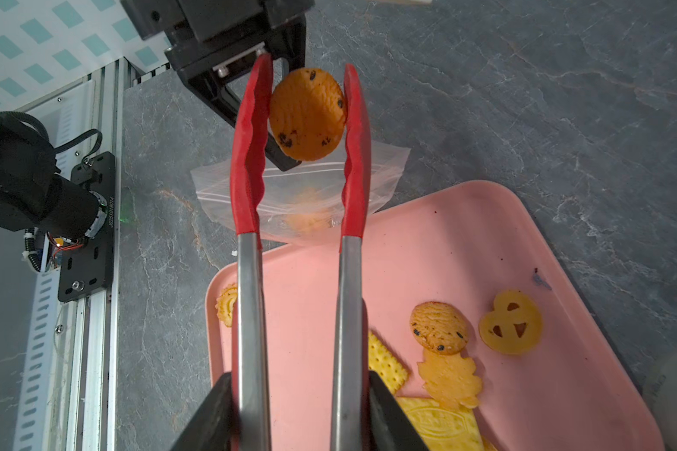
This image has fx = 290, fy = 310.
Input: In the approach direction, what's the distance between the fingertips and the pink tray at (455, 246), in centimeters? Round it. Leave out the unit.
Output: 17
Input: teleop check: sideways distance from claw to the pink tray, in centimeters? Round it. Leave out the unit. Use signs: + is left.
Output: -14
